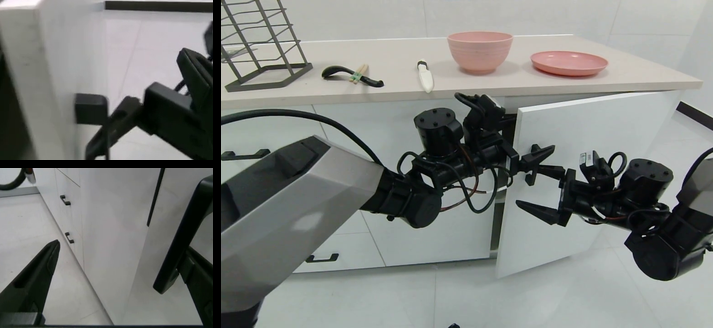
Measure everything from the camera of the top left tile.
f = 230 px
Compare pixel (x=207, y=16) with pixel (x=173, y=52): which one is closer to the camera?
pixel (x=173, y=52)
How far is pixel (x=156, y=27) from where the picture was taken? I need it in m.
1.52
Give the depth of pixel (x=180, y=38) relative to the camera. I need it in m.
1.41
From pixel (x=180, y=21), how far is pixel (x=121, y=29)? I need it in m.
0.42
